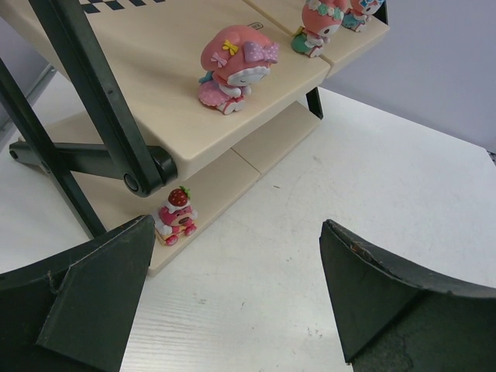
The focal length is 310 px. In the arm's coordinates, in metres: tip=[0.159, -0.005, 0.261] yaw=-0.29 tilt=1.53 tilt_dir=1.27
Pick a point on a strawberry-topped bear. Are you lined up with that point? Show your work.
Strawberry-topped bear: at (174, 217)
Spot straight below the gripper: (163, 329)
Offset right in the image ≈ -0.015 m, ignoring height (the point only appears right of the landing spot because of the viewpoint)
Offset up in the image ≈ 0.103 m
Image right, in the arm's axes = (cos(yaw), sin(yaw)) = (cos(-0.29), sin(-0.29)) = (0.958, -0.286)
Image up, in the arm's axes = (-sin(yaw), cos(yaw)) = (0.286, 0.958)
Move = offset right × image right + offset up × image up = -0.015 × (0.958, -0.286) + 0.103 × (0.286, 0.958) = (0.015, 0.103) m
Goal = tip + move = (0.159, -0.005) + (0.015, 0.103) = (0.174, 0.098) m
Length of the move = √(0.015² + 0.103²) = 0.104 m
Lined up (within 0.02 m)? 0.104 ≥ 0.02, so no
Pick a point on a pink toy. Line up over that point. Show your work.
Pink toy: at (238, 58)
Spot straight below the gripper: (163, 329)
Offset right in the image ≈ -0.011 m, ignoring height (the point only appears right of the landing spot because of the viewpoint)
Offset up in the image ≈ 0.102 m
Image right, in the arm's axes = (cos(yaw), sin(yaw)) = (cos(-0.29), sin(-0.29)) = (0.958, -0.286)
Image up, in the arm's axes = (-sin(yaw), cos(yaw)) = (0.286, 0.958)
Move = offset right × image right + offset up × image up = -0.011 × (0.958, -0.286) + 0.102 × (0.286, 0.958) = (0.019, 0.101) m
Goal = tip + move = (0.159, -0.005) + (0.019, 0.101) = (0.178, 0.096) m
Length of the move = √(0.019² + 0.101²) = 0.103 m
Lined up already (within 0.02 m)? 0.103 ≥ 0.02, so no
